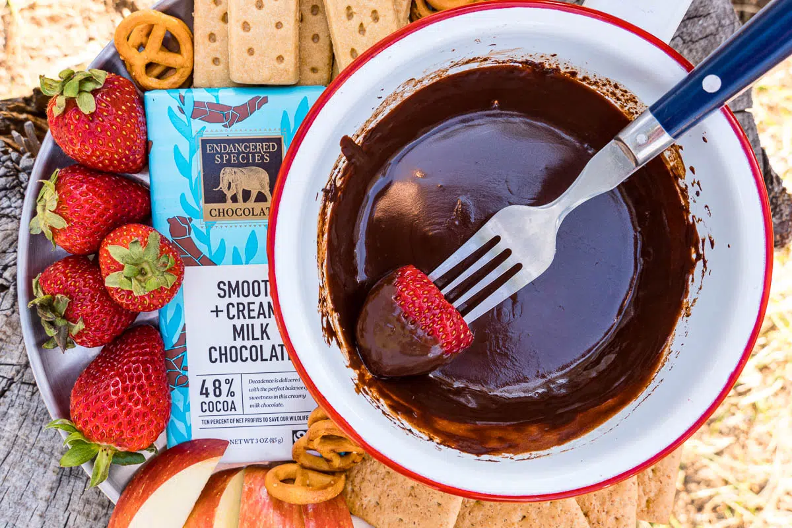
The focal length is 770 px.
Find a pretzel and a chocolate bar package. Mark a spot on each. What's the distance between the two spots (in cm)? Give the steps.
Pretzel: pixel (154, 49), depth ≈ 31.4 cm
Chocolate bar package: pixel (224, 264), depth ≈ 31.9 cm
Difference in the image plane ≈ 9.2 cm
Depth difference = 31.9 - 31.4 = 0.5 cm
Distance = √(difference in the image plane² + depth difference²) = √(9.2² + 0.5²) = 9.2 cm
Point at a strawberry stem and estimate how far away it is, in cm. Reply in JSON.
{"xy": [94, 452], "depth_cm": 30.1}
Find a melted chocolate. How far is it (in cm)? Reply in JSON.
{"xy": [554, 314], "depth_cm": 29.5}
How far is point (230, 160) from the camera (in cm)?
31.6
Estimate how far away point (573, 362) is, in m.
0.300
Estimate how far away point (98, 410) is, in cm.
29.6
